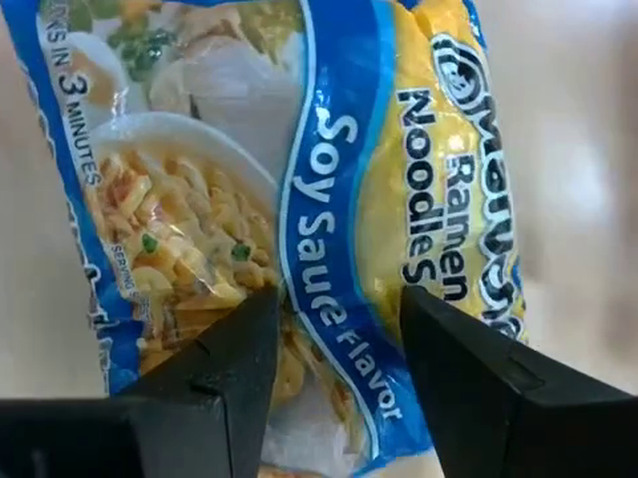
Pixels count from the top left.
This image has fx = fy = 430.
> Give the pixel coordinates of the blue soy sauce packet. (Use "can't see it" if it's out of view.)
<299, 211>
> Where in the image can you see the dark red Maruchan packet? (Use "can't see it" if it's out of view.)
can't see it
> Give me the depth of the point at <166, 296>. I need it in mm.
91 millimetres
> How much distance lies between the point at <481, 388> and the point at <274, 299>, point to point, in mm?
46 millimetres
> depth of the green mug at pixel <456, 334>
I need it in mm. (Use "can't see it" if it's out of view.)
can't see it
